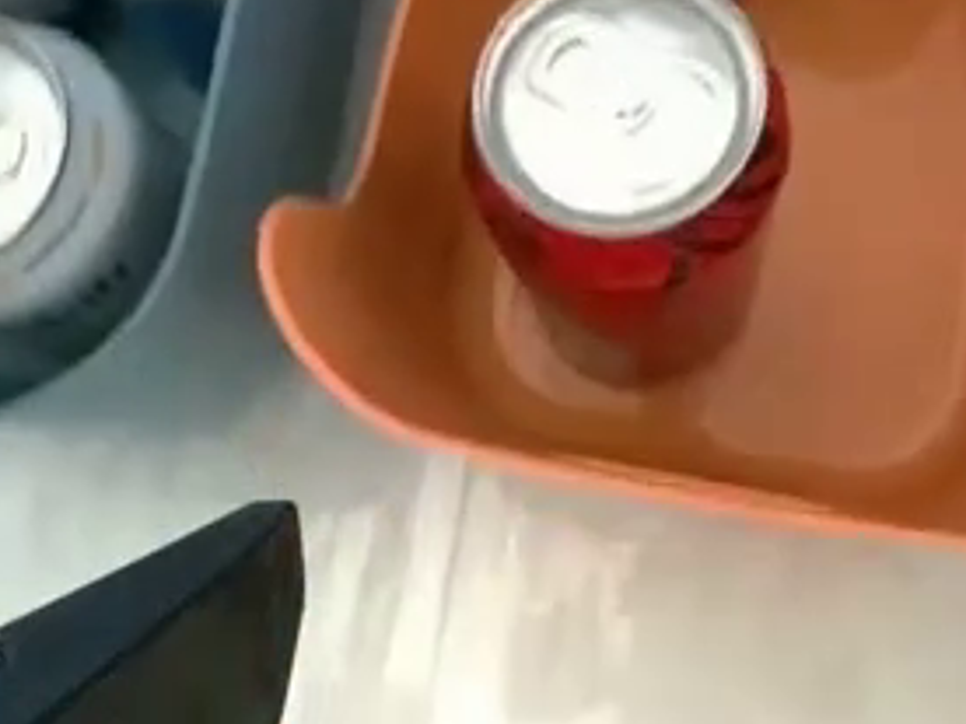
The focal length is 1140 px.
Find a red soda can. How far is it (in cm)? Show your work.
Position in the image: (628, 117)
Edge pixels: (492, 237), (783, 92)
Span in the image = sqrt((783 - 492)^2 + (237 - 92)^2) = 325 px
Actual span ≈ 6.2 cm
Distance from the camera = focal length * actual span / span in the image = 1140 * 6.2 / 325 = 21.7 cm
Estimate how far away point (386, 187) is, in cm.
27.9
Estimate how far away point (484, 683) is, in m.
0.319
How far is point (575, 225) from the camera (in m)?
0.210
